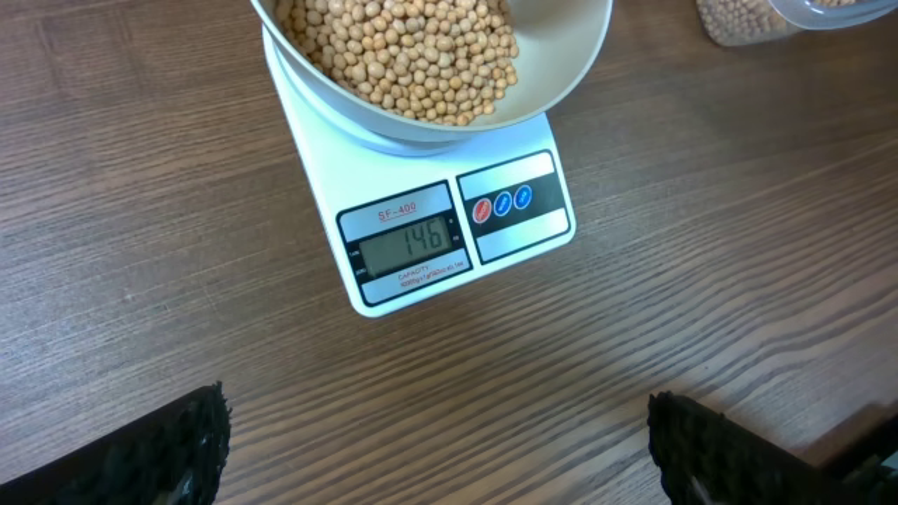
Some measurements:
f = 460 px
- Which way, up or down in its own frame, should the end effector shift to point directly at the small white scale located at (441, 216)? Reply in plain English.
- It's down in the gripper's frame.
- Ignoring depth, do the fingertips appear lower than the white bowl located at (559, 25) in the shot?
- Yes.
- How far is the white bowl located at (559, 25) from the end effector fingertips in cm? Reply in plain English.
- I estimate 21.2 cm.
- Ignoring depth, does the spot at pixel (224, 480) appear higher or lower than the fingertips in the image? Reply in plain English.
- The spot at pixel (224, 480) is lower in the image.
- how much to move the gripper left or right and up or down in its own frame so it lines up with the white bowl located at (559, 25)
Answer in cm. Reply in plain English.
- It's 5.6 cm right and 7.5 cm up in the gripper's frame.
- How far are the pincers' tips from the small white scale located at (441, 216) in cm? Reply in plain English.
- Looks like 17.7 cm.
